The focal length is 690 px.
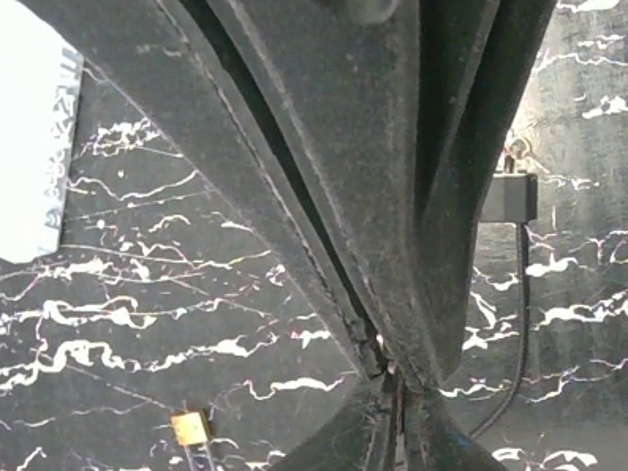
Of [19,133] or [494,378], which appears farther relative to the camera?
[19,133]

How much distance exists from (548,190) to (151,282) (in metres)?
0.333

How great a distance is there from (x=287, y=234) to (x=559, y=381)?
1.348 feet

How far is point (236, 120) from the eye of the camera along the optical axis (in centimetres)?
7.7

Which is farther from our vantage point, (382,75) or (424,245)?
(424,245)

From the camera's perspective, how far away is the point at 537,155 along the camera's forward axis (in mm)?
442

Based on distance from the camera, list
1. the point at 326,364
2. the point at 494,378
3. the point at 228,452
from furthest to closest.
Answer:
the point at 228,452 > the point at 326,364 > the point at 494,378

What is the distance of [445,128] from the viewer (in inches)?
3.36

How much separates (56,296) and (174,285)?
5.07 inches

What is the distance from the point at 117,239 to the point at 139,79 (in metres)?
0.547

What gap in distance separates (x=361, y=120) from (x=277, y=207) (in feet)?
0.069

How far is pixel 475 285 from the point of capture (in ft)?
1.542

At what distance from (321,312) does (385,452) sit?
2.3 cm

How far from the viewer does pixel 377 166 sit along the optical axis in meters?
0.075

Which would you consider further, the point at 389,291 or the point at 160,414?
the point at 160,414

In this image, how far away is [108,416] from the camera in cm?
63.2

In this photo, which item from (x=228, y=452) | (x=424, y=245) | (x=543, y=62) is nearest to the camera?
(x=424, y=245)

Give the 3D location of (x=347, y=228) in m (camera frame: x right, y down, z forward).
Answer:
(0.004, -0.001, 0.084)

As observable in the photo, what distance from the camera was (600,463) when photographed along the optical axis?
17.42 inches

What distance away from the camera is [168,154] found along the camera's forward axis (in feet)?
1.867

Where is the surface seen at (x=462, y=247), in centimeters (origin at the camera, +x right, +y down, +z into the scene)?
(2.4, 0.2, 10.7)

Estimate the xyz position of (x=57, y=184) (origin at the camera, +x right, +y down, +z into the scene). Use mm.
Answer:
(-210, -41, 610)

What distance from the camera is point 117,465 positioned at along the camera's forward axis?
63.6cm
